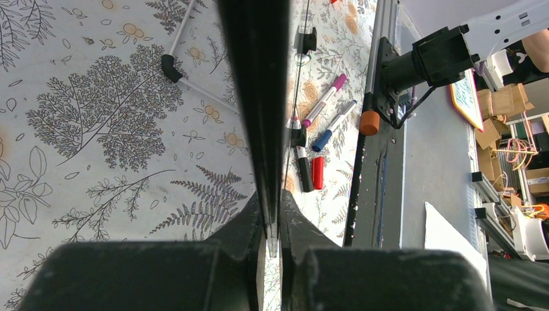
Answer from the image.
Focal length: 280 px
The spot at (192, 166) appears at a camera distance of 25.1 centimetres.
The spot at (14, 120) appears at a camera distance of 17.8 centimetres.
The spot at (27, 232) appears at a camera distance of 17.0 centimetres.
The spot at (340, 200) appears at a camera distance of 37.7 centimetres.
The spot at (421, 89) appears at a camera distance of 66.9 centimetres.
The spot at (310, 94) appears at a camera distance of 38.7 centimetres.
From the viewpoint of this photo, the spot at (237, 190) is 27.5 centimetres away.
